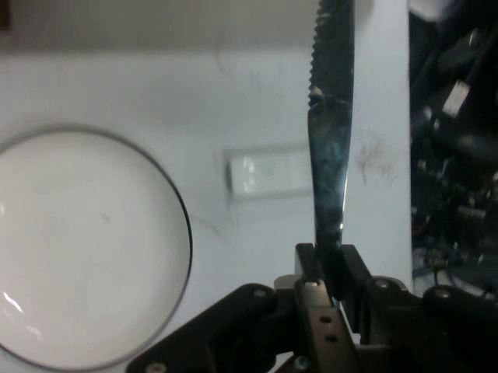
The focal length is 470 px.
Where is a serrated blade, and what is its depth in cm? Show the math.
Pixel: (331, 88)
Endpoints: (309, 135), (350, 137)
Size in pixels = √((350 − 309)² + (137 − 135)²) = 41 px
Physical size ≈ 1.5 cm
Depth = focal length × physical size ÷ size in pixels = 470 × 1.5 ÷ 41 = 17.2 cm
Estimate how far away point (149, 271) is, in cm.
37.4
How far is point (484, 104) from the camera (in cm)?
65.0
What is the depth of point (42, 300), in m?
0.370
